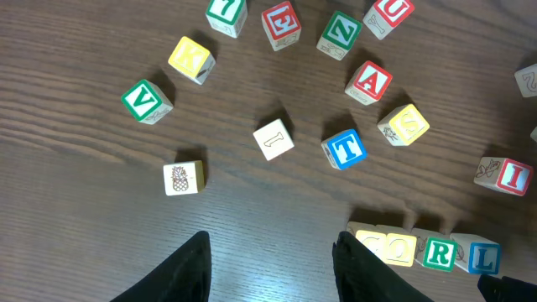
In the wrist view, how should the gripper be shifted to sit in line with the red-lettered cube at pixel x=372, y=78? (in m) 0.097 m to the right, then 0.021 m up
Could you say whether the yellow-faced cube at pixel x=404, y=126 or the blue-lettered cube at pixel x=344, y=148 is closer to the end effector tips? the blue-lettered cube
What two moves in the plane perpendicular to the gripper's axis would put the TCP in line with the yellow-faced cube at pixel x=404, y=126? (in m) 0.128 m to the right, then 0.020 m down
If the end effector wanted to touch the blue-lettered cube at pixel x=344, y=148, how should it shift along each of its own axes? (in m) 0.071 m to the right, then 0.039 m down, then 0.164 m forward
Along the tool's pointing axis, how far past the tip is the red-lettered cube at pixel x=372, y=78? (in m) roughly 0.192 m
